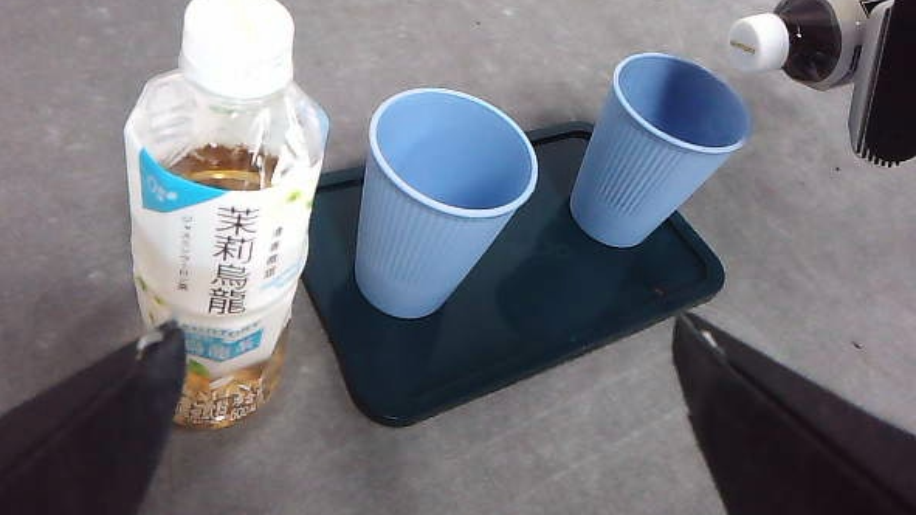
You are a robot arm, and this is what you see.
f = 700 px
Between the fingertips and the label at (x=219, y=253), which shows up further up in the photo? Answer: the label at (x=219, y=253)
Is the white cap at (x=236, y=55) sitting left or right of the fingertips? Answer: left
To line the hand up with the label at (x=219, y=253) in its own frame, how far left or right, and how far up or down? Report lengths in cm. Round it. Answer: left: 7 centimeters, down: 4 centimeters
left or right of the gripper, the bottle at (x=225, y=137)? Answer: left
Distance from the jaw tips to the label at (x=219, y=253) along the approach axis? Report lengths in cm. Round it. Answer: 10 centimeters
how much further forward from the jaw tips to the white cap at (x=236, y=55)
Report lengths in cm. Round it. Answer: 9 centimeters
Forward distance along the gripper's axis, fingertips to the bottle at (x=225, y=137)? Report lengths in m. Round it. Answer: 0.10 meters
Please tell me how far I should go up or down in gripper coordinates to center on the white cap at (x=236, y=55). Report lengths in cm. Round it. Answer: up: 3 centimeters
